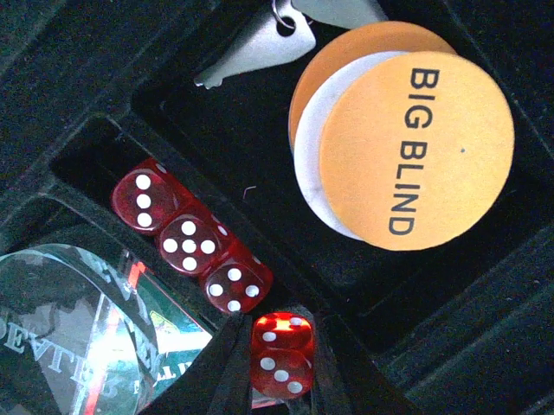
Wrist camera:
For the arm to point straight at the silver key at [258, 47], its up/down shift in the gripper's own frame is 7.1 centimetres up.
In the pointing direction, the distance still to close between the jaws and the silver key at [258, 47] is 2.9 centimetres.
